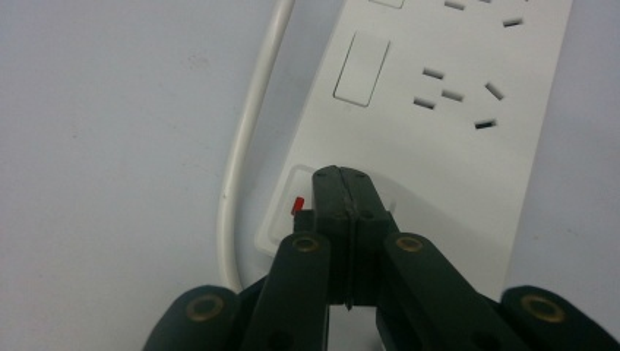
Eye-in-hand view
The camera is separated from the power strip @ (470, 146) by 0.11 m.
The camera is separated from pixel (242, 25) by 0.16 m.
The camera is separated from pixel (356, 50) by 0.12 m.
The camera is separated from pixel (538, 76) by 0.12 m.
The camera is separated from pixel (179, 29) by 0.16 m.
